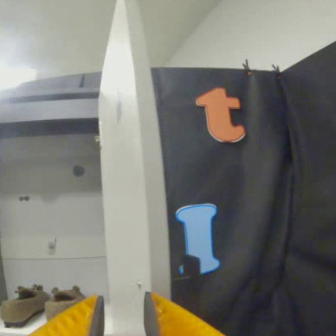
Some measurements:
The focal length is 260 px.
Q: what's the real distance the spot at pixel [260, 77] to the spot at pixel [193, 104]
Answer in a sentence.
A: Measured point to point, the spot at pixel [260, 77] and the spot at pixel [193, 104] are 0.373 m apart.
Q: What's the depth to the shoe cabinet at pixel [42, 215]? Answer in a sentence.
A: The depth of the shoe cabinet at pixel [42, 215] is 0.733 m.
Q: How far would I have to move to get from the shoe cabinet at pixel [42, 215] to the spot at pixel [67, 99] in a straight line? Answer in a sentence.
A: From the shoe cabinet at pixel [42, 215] to the spot at pixel [67, 99] it is 0.420 m.
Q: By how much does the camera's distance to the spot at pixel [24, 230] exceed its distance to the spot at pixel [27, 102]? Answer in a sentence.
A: In this image, the spot at pixel [24, 230] is behind the spot at pixel [27, 102] by roughly 0.166 m.
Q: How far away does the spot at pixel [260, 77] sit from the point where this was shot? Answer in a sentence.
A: The spot at pixel [260, 77] appears at a camera distance of 1.102 m.
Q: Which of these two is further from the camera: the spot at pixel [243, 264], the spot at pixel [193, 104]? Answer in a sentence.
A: Comparing the spot at pixel [193, 104] and the spot at pixel [243, 264], the more distant object is the spot at pixel [193, 104].
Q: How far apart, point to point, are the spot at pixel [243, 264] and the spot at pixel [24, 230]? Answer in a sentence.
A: The estimated distance from the spot at pixel [24, 230] to the spot at pixel [243, 264] is 0.781 m.
